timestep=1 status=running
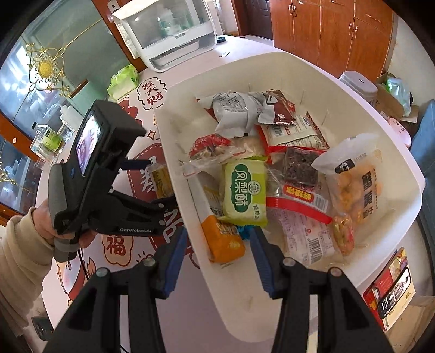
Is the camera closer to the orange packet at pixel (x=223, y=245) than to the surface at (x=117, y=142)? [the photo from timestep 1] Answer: no
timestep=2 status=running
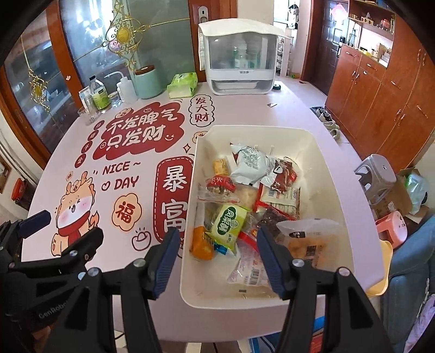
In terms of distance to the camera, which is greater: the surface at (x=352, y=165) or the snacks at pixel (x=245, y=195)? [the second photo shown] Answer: the surface at (x=352, y=165)
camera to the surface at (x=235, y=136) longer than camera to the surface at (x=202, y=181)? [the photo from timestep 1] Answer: yes
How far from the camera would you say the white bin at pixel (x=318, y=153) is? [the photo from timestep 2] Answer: 28 centimeters
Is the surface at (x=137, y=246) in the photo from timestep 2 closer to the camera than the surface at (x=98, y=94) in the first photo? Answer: yes
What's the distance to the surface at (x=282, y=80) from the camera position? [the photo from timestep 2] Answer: 231 centimeters
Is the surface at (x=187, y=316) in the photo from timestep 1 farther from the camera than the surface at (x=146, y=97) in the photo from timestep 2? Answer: no
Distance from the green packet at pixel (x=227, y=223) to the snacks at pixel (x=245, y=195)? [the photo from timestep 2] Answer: 7 centimeters
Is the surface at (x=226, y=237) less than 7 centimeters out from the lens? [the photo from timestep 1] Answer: no
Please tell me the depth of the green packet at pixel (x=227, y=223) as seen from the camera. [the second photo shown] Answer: 24 centimeters
